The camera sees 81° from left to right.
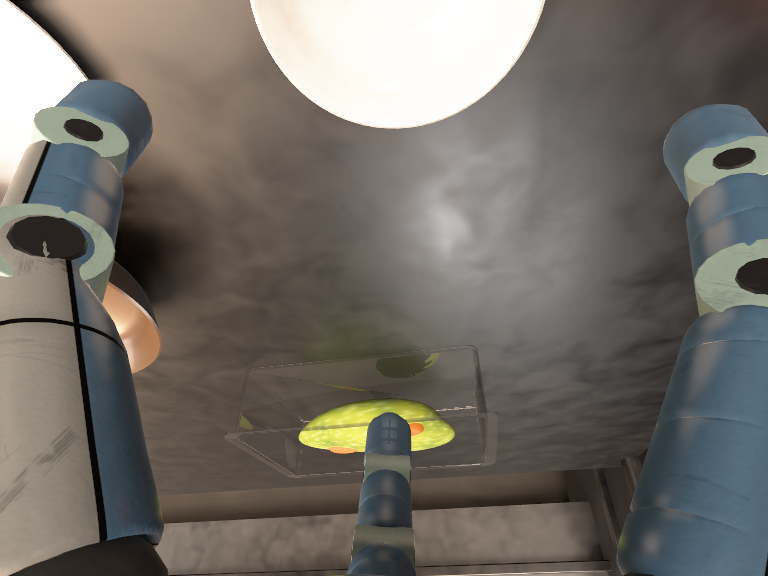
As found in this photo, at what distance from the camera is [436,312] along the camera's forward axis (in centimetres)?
48.0

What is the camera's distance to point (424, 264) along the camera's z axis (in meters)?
0.410

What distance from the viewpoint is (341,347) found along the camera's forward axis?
54.2 cm

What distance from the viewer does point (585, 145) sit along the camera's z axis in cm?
30.5

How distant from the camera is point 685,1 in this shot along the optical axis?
0.232 metres

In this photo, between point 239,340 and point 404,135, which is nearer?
point 404,135

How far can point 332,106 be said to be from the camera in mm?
238

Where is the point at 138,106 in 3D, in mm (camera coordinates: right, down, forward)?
(-58, -43, 106)

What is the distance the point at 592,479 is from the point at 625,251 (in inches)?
50.43

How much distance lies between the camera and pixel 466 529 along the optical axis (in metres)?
1.514

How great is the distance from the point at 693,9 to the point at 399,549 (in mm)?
292

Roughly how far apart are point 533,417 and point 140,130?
78.3 cm

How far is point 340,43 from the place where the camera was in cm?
23.4

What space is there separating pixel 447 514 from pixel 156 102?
1603 millimetres

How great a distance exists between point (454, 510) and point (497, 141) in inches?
60.43

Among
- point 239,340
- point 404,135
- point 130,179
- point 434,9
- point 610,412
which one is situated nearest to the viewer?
point 434,9

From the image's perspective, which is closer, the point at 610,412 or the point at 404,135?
the point at 404,135

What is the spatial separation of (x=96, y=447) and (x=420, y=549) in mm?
1698

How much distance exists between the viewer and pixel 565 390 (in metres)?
0.672

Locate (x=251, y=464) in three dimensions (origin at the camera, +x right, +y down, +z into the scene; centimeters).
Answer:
(-29.6, 39.4, 99.8)

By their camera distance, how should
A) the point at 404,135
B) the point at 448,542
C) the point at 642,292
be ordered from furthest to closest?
1. the point at 448,542
2. the point at 642,292
3. the point at 404,135

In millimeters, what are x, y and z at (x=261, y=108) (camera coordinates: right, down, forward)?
(-76, -111, 277)

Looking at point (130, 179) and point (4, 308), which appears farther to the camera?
point (130, 179)
